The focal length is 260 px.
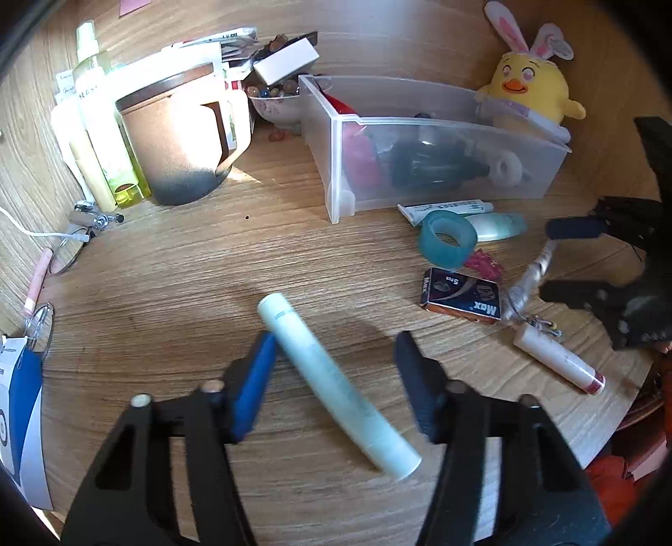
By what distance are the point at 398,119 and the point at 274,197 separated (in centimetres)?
11.8

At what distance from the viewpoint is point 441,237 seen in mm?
175

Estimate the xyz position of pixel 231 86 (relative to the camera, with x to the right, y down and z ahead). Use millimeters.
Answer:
(-112, -198, 207)

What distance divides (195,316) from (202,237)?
6.7cm

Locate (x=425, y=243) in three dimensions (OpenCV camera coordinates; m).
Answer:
(0.057, -0.018, 0.158)

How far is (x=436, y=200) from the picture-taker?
7.72 inches

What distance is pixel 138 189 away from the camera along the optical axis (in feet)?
0.66

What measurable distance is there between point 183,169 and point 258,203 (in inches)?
2.86

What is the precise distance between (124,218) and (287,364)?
0.752 feet

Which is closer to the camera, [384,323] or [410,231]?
[384,323]

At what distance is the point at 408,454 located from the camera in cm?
8.2

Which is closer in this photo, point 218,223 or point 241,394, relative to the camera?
point 241,394

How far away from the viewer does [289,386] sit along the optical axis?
11.4 cm

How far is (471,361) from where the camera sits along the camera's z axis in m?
0.12

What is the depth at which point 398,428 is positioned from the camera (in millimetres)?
101

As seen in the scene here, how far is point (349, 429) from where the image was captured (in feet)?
0.30

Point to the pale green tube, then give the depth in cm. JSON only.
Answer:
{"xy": [336, 384], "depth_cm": 10.1}

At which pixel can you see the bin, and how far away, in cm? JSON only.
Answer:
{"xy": [420, 126], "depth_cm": 13.4}

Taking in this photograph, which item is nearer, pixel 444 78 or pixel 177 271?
pixel 177 271
